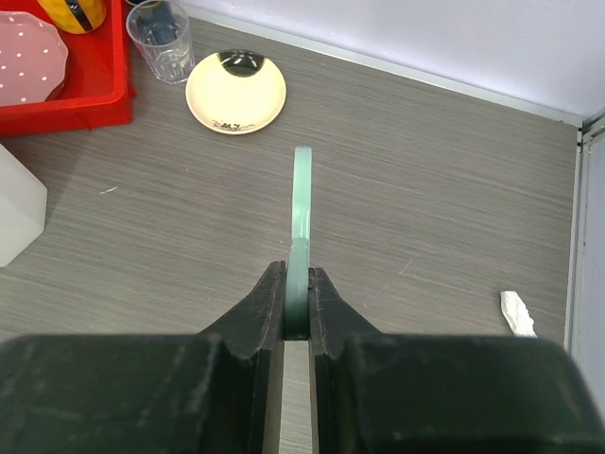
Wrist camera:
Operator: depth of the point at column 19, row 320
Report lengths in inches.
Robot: 18.3 inches
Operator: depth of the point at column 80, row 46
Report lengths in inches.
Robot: 22.4 inches
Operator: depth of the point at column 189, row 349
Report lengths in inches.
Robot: 1.4 inches
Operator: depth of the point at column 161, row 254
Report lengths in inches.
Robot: 19.7 inches
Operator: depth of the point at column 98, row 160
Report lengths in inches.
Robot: 20.9 inches
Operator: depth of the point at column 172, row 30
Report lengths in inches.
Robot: 21.7 inches
